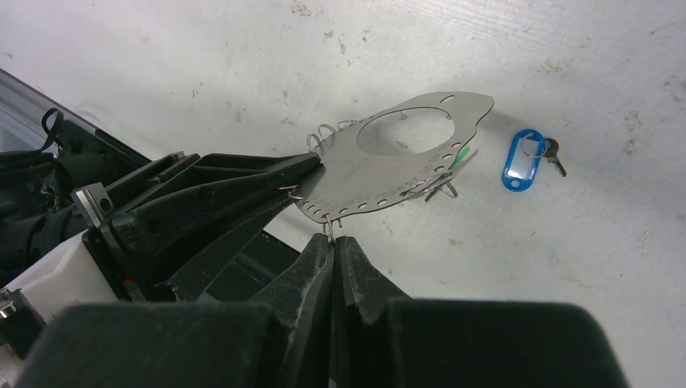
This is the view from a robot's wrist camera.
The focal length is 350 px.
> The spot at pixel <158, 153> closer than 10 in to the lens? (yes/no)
No.
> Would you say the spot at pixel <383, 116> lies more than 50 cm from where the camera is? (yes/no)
No.
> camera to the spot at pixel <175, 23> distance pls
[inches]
The estimated depth of the spot at pixel <175, 23> from the camera is 14.3 in.
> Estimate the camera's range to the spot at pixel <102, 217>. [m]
The camera is separated from the spot at pixel <102, 217> by 0.158 m.
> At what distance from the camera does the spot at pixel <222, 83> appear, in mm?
Looking through the camera, the spot at pixel <222, 83> is about 361 mm away.
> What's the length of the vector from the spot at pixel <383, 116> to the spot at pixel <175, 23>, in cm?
distance from the spot at pixel <383, 116> to the spot at pixel <175, 23> is roughly 24.4 cm
